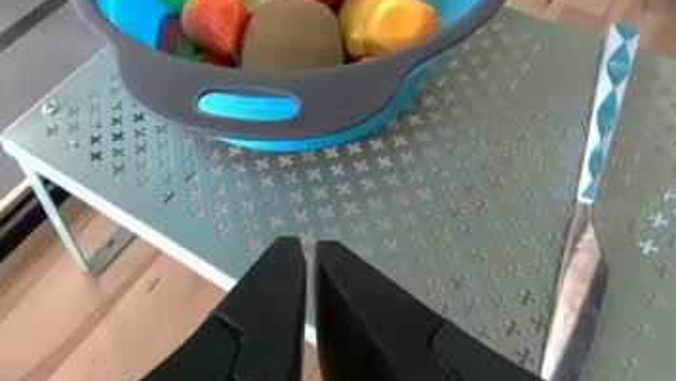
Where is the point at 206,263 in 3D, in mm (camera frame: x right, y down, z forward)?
(-56, 31, 259)

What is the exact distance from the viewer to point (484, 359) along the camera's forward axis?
69 millimetres

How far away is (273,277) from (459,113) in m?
0.24

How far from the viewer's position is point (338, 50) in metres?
0.28

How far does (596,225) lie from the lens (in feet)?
0.91

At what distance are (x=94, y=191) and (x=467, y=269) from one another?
170mm

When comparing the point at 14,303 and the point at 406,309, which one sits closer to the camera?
the point at 406,309

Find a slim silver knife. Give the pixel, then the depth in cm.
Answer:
(581,250), 26.7 cm

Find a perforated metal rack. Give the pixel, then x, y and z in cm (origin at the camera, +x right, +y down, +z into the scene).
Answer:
(475,164), at (6.1, -1.2, 29.5)

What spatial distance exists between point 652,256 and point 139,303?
299mm

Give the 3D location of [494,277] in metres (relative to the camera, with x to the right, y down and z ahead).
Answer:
(0.061, 0.035, 0.260)

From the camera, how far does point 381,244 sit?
26.6 cm

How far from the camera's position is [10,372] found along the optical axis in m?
0.37

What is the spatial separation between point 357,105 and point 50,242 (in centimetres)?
32.1

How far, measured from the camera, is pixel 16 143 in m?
0.29

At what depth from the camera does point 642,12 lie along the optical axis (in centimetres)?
60.7

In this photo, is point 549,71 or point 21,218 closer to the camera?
point 549,71

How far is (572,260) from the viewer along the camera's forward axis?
0.26 m

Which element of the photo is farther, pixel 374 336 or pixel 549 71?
pixel 549 71
